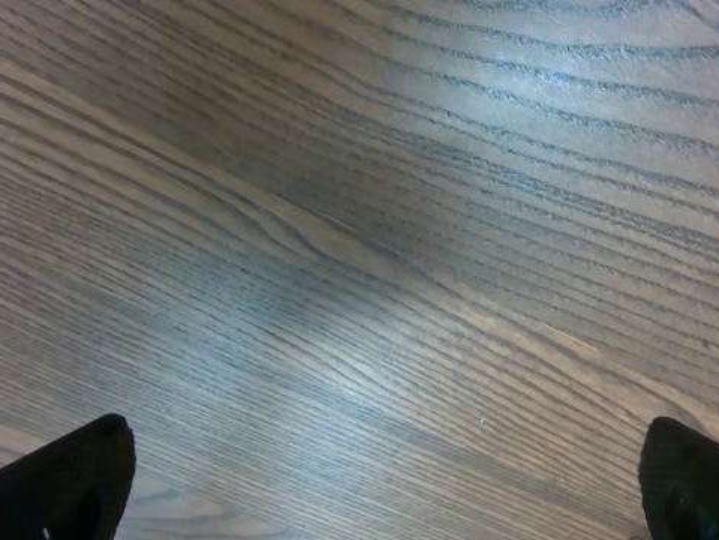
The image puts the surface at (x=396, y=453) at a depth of 233 millimetres.
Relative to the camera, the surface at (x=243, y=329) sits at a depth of 210 millimetres.
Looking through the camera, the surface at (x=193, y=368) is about 219 millimetres away.
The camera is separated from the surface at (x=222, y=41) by 169 millimetres.
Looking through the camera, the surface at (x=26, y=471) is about 71 millimetres away.
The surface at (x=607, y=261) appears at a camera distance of 191 millimetres.
